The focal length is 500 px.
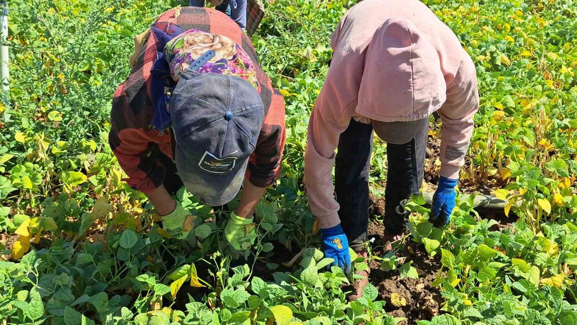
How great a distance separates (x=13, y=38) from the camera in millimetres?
3613

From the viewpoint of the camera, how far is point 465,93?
173cm

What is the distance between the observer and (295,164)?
2.63 m

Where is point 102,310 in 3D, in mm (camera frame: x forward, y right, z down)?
(1710, -630, 502)

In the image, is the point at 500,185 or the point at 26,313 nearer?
the point at 26,313

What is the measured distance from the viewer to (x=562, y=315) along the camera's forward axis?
67.0 inches

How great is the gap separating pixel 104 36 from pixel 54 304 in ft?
7.87

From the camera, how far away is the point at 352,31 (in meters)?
1.63

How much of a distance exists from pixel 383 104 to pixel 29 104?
2135 mm

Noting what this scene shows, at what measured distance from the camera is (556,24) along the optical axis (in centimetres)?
411

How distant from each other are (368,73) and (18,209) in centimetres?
183

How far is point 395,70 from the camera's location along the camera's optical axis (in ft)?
4.61

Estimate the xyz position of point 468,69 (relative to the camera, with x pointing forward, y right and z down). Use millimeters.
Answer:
(1649, 589, -305)

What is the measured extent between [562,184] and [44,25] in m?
2.92

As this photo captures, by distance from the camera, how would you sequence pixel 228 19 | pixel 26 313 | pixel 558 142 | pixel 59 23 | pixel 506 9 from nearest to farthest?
pixel 26 313, pixel 228 19, pixel 558 142, pixel 59 23, pixel 506 9

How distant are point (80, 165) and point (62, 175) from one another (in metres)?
0.35

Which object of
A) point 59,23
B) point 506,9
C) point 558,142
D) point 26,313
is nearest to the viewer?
point 26,313

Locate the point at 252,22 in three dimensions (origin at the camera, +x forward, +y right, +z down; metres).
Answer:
(3.92, -0.28, -1.09)

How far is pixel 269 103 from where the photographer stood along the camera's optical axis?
62.9 inches

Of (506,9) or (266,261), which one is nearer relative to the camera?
(266,261)

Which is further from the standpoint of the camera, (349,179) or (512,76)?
(512,76)

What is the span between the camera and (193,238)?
2.06 meters

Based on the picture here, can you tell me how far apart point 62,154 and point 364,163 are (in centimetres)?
162
